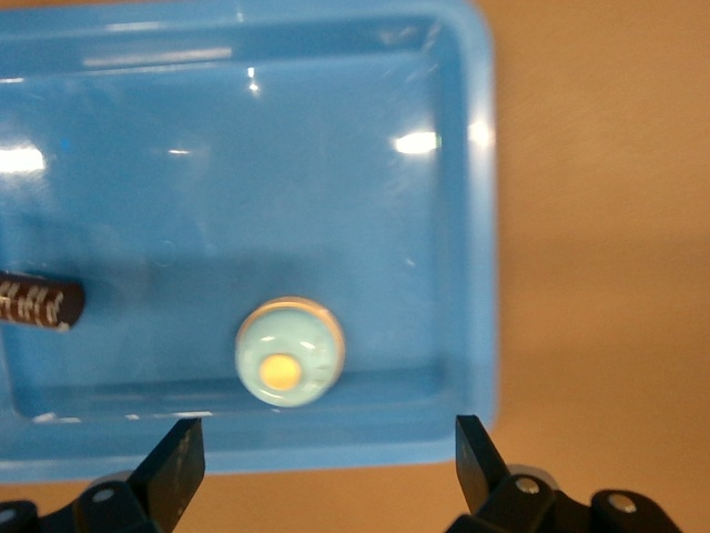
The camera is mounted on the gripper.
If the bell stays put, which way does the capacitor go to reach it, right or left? Right.
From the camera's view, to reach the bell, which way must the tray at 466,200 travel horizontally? Left.
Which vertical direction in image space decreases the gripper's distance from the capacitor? Up.
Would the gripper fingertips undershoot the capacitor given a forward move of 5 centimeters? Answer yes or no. Yes.
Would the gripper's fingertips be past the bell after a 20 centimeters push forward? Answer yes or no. Yes.
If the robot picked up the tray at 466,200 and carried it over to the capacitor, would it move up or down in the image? Down.
